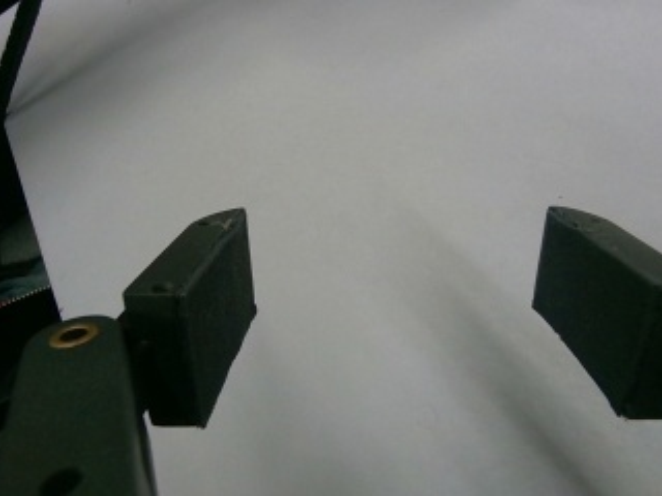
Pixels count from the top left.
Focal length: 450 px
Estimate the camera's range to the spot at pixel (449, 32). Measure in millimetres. 223mm
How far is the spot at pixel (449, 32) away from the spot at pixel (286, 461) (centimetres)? 20.8cm
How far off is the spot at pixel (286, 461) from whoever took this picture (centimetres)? 14.5cm
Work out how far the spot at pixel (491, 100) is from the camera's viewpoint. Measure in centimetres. 19.0cm
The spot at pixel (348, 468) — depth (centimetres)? 13.7cm
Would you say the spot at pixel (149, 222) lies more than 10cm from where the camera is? yes
